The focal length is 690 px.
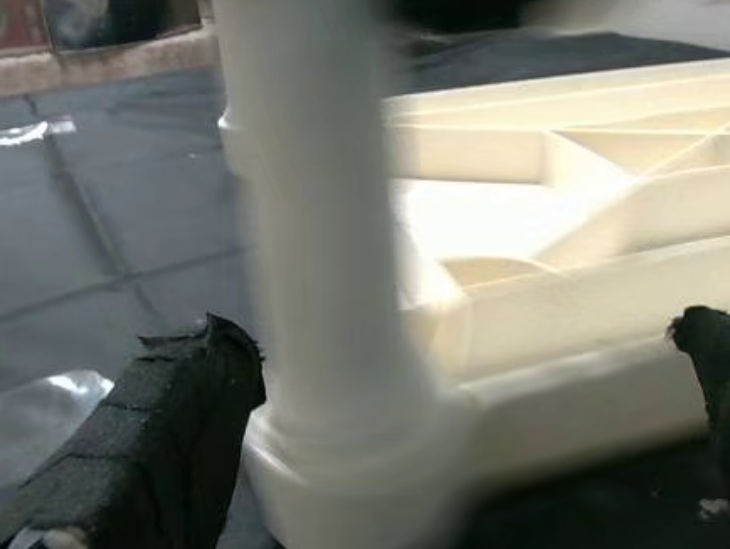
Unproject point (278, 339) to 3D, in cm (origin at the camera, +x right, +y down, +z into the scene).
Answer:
(-1.9, 1.4, 15.3)

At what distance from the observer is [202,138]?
0.567 metres

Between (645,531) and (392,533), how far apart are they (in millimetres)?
71

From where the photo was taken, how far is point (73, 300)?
1.104ft

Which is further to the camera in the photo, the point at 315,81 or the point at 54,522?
the point at 315,81

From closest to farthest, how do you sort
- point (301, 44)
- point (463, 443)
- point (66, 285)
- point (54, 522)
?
point (54, 522)
point (301, 44)
point (463, 443)
point (66, 285)

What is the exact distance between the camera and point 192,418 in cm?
7.9

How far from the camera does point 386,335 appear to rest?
0.491 ft

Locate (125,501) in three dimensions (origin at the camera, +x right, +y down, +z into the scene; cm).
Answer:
(-2.2, 2.1, 6.5)

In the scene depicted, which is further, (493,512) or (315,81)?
(493,512)

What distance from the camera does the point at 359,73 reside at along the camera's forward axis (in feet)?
0.408

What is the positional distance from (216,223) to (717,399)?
0.351m

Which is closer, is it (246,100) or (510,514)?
(246,100)

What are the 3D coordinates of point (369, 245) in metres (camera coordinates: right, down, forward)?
(0.001, -0.006, 0.140)

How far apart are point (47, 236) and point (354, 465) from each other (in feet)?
1.051

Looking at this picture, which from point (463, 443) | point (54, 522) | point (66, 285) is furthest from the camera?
point (66, 285)

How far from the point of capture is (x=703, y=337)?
93mm

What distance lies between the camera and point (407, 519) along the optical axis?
166 mm

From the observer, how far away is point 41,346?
0.991 feet

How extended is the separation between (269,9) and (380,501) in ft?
0.359

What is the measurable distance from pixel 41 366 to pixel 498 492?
19.7cm

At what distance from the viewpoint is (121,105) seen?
696mm

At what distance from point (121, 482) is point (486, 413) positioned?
0.401 ft
